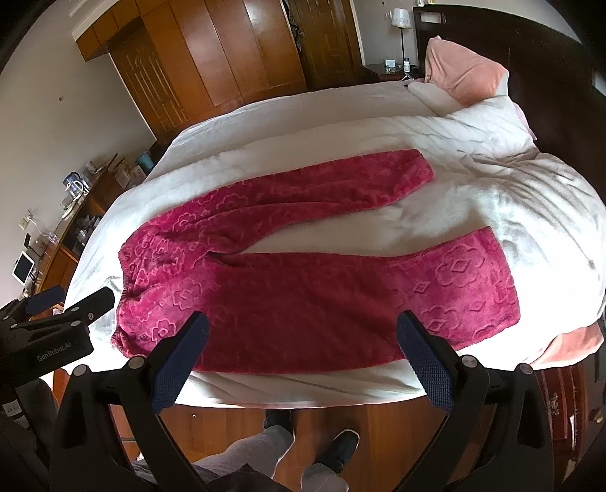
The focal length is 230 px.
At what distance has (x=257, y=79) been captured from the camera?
247.8 centimetres

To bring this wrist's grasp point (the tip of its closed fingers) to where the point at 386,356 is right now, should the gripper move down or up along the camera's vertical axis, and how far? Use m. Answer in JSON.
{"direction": "down", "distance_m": 0.143}

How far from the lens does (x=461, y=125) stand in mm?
578

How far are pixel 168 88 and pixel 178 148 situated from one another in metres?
2.47

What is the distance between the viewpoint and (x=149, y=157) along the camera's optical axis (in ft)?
9.18

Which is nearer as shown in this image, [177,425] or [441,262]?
[441,262]

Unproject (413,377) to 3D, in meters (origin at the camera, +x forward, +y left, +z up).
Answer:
(0.323, -0.189, -0.217)

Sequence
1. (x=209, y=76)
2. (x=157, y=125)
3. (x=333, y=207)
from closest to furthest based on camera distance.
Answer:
1. (x=333, y=207)
2. (x=209, y=76)
3. (x=157, y=125)

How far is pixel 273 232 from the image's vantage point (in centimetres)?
52.0

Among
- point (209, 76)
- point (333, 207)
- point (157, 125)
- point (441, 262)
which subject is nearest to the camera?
point (441, 262)

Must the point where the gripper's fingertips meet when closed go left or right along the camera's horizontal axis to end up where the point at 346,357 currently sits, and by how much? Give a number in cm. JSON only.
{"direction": "right", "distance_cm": 7.4}

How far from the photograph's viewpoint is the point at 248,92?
8.600 feet

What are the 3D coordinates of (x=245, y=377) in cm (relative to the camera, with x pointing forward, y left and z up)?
(38.0, 10.4, -23.7)

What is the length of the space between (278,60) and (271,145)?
101.46 inches

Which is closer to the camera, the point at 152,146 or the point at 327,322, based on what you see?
the point at 327,322

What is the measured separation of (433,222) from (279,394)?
44.0cm

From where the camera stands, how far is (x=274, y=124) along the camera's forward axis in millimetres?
1221

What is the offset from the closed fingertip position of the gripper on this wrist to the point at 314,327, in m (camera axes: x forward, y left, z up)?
(0.270, -0.022, -0.102)

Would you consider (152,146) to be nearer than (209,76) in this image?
No

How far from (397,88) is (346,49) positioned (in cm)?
230.4

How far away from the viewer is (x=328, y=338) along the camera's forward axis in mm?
384

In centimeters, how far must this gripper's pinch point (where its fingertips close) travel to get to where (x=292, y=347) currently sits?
29.2

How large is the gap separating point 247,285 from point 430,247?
1.196 feet

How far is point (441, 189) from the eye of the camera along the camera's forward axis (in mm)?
426

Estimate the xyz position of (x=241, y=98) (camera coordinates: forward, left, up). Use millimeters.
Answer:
(2678, 827, 2072)

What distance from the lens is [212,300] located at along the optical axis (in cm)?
47.2

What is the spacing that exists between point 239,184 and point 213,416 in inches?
40.48
